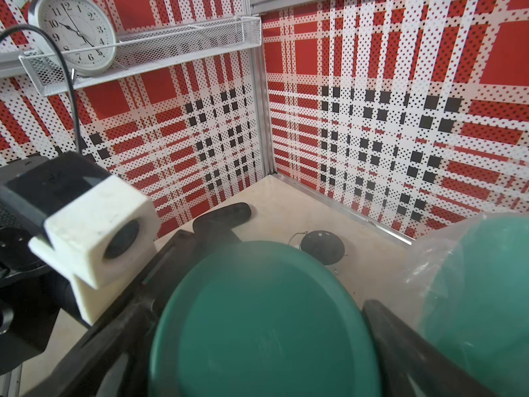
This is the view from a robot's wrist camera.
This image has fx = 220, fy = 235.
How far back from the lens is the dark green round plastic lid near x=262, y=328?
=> 77 millimeters.
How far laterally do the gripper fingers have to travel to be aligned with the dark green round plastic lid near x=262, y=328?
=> 3 millimeters to the right.
